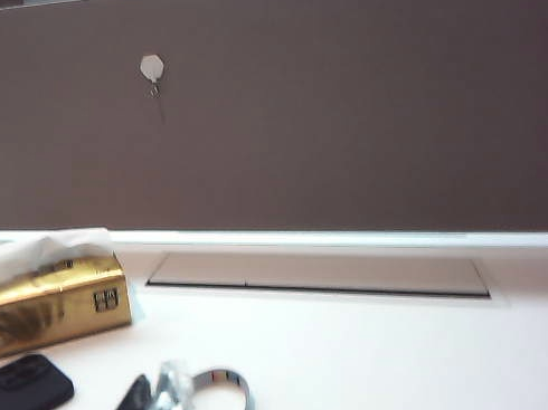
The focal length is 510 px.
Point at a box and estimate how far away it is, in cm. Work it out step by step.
Pixel: (74, 298)
Edges: (45, 268), (64, 340)
Span in the image = √((64 − 45)² + (340 − 268)²) = 74 px
Actual span ≈ 7.2 cm
Depth = focal length × actual span ÷ span in the image = 510 × 7.2 ÷ 74 = 49.6 cm
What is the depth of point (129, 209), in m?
0.724
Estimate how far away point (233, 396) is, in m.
0.401
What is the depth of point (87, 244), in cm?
53.2
